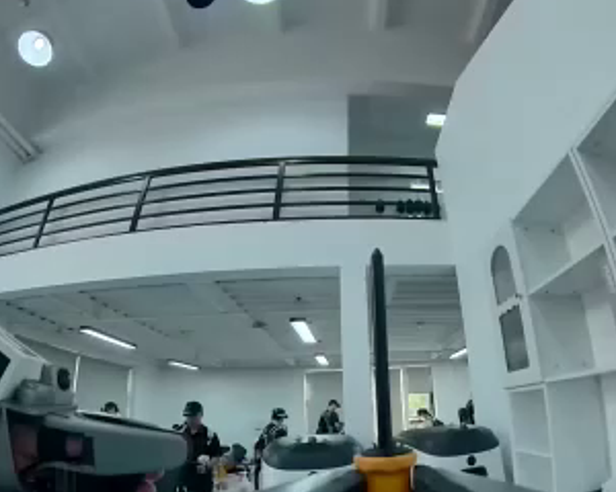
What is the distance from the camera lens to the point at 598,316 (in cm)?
74.2

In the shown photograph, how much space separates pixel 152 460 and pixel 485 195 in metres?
2.047

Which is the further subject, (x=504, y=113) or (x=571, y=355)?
(x=504, y=113)

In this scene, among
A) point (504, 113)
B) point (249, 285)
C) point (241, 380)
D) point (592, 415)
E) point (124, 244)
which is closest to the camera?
point (592, 415)

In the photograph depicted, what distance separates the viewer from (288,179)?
3144 millimetres

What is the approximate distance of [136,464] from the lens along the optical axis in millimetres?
171

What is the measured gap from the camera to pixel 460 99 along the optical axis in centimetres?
222.1

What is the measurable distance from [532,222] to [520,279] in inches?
10.19

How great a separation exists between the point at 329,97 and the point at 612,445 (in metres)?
4.194

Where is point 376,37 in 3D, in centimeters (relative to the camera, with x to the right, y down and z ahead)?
(74.7, -277.9, 383.4)

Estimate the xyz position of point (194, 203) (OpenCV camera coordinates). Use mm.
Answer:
(-1131, -433, 3200)

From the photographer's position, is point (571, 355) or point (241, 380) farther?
point (241, 380)

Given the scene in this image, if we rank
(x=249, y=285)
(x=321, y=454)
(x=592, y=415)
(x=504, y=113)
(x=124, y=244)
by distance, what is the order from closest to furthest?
1. (x=592, y=415)
2. (x=321, y=454)
3. (x=504, y=113)
4. (x=124, y=244)
5. (x=249, y=285)

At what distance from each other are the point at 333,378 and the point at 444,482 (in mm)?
6270

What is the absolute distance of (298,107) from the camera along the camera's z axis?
3.830 meters

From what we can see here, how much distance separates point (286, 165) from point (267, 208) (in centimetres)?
50.0

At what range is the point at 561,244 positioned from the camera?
0.960m

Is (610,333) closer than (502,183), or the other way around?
(610,333)

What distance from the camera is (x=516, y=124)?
53.88 inches

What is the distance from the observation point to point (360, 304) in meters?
2.276

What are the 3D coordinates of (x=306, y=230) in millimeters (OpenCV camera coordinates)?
(-10, -127, 2614)

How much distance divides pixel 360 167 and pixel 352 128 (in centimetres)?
125.9

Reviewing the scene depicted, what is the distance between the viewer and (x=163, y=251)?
2732mm
